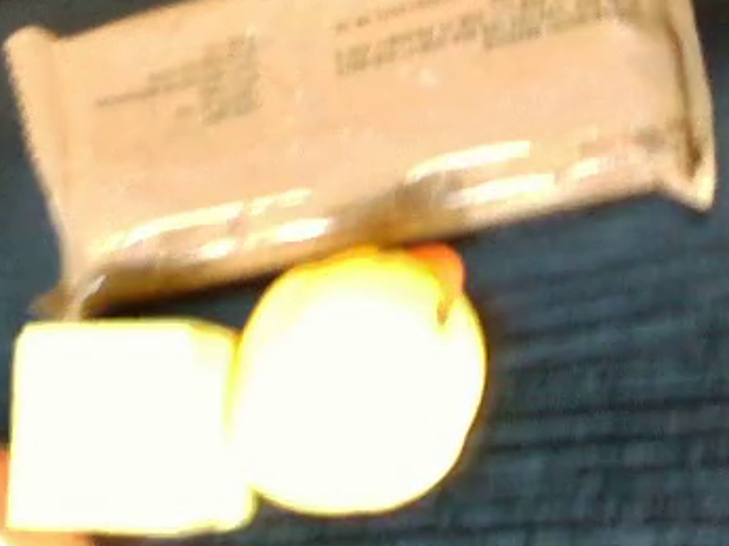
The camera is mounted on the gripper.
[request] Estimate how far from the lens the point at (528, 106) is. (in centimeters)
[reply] Depth: 24.4 cm.
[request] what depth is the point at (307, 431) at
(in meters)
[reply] Around 0.239 m.
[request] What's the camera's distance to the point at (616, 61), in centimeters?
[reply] 24.7 cm from the camera.
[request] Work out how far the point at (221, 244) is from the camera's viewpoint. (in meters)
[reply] The point at (221, 244) sits about 0.252 m away.
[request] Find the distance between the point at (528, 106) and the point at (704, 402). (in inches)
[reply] Straight line: 2.6 in.
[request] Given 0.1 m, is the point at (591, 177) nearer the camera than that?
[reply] no
